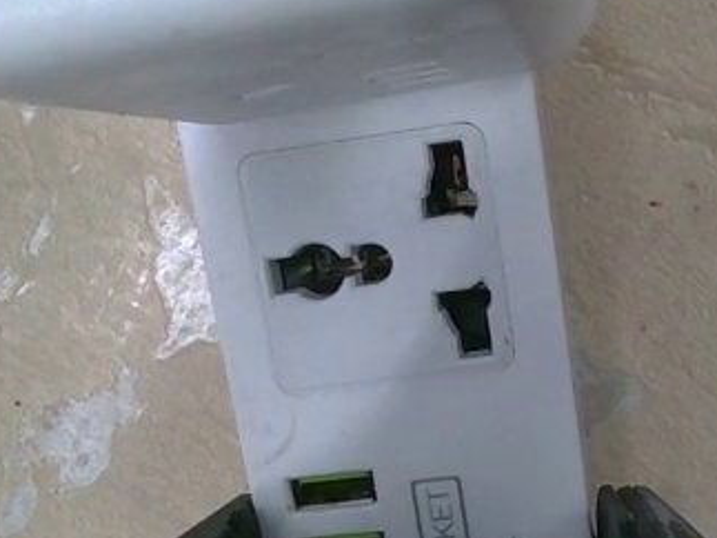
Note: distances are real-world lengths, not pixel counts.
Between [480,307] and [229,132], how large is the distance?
0.040m

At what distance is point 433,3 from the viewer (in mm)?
71

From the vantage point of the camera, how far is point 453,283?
0.128 metres

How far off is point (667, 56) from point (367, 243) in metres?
0.060

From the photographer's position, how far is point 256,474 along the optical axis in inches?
5.44

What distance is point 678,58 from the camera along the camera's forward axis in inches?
5.85

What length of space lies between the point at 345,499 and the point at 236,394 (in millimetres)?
21

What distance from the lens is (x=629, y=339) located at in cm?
15.6

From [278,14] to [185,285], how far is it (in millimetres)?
105

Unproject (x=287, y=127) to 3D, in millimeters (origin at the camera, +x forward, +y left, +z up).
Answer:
(127, 9, 18)

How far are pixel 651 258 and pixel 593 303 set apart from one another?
0.039 ft

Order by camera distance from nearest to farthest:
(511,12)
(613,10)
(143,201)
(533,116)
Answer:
(511,12), (533,116), (613,10), (143,201)

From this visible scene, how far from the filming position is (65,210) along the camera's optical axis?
0.571 feet

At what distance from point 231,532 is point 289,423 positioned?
0.70 inches

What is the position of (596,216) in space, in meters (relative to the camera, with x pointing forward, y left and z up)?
(0.155, -0.039, 0.009)

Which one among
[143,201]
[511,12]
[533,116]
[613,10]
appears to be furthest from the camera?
[143,201]

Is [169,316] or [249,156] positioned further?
[169,316]

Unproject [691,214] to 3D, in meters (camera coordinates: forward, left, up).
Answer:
(0.151, -0.055, 0.009)

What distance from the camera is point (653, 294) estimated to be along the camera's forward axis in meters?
0.154

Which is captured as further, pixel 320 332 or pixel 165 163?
pixel 165 163

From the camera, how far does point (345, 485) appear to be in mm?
136

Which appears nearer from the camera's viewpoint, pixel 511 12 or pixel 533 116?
pixel 511 12

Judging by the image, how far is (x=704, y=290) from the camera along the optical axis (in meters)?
0.152
